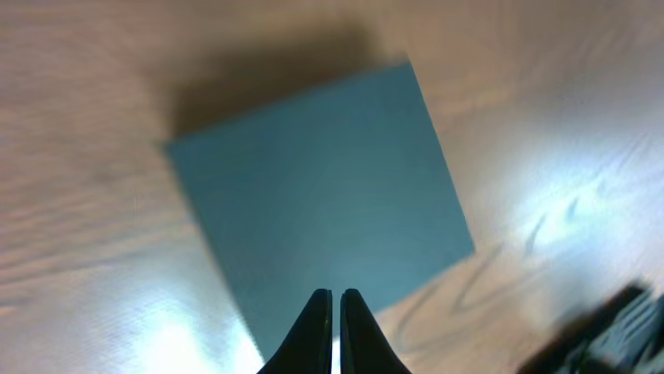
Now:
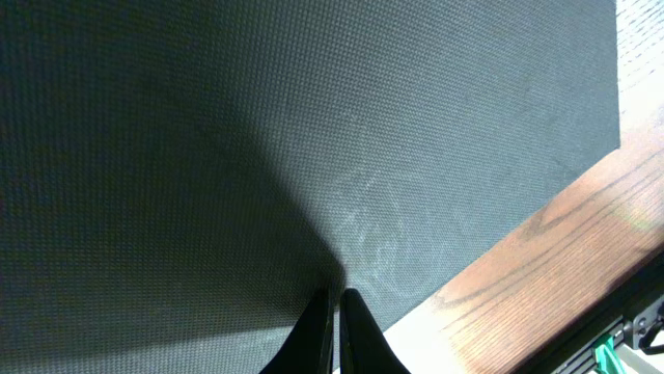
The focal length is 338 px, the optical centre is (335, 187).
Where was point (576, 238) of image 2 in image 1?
[487, 320]
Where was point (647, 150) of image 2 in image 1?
[523, 269]
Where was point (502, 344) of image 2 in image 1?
out of view
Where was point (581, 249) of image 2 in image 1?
[492, 330]
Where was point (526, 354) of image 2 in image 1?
out of view
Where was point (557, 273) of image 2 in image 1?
[477, 345]
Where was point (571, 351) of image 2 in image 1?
out of view
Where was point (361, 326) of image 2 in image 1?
on the gripper
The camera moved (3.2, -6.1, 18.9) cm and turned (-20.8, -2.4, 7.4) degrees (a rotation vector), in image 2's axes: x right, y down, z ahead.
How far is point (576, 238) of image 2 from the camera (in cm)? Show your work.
Match in image 1: (487, 320)
Lens distortion: small
Corrected for the turn = (487, 320) rotated by (20.8, 2.4, -7.4) degrees = (502, 172)
Disparity in x = 502 - 576 = -74 px
Pixels from centre = 502 - 335 = 167 px
Depth = (focal length * move right - pixels from centre * move ahead) / disparity = (338 * 3.2 - 167 * 18.9) / (-74) = (1081.6 - 3156.3) / (-74) = -2074.7 / (-74) = 28.0 cm
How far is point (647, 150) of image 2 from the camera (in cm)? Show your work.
Match in image 1: (523, 269)
Lens distortion: small
Corrected for the turn = (523, 269) rotated by (20.8, 2.4, -7.4) degrees = (542, 119)
Disparity in x = 542 - 647 = -105 px
Pixels from centre = 542 - 335 = 207 px
Depth = (focal length * move right - pixels from centre * move ahead) / disparity = (338 * 3.2 - 207 * 18.9) / (-105) = (1081.6 - 3912.3) / (-105) = -2830.7 / (-105) = 27.0 cm
